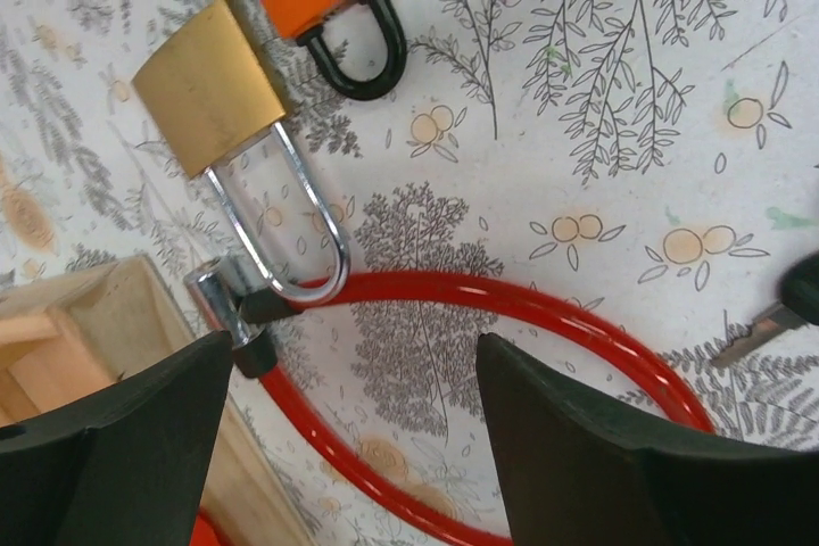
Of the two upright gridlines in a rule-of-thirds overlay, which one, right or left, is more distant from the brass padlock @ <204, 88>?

right

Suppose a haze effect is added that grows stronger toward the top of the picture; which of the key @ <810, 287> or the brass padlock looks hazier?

the brass padlock

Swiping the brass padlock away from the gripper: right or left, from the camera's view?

left

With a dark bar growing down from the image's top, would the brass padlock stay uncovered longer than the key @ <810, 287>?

no

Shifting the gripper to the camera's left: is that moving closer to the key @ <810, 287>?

no

